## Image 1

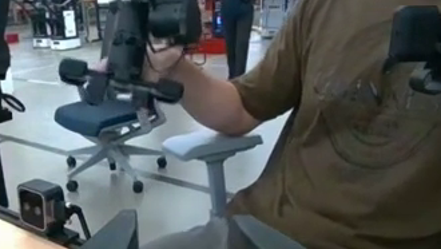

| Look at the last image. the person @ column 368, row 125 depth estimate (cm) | 57 |
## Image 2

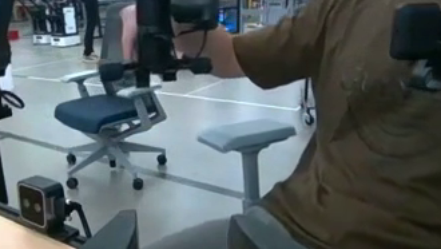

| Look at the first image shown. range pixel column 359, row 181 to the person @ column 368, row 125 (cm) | 7 |
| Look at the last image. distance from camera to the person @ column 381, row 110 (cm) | 58 |
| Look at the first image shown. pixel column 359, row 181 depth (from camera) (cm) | 57 |
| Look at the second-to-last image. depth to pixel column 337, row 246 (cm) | 58 |
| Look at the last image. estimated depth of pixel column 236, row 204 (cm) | 201 |
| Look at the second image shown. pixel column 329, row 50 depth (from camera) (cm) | 66 |
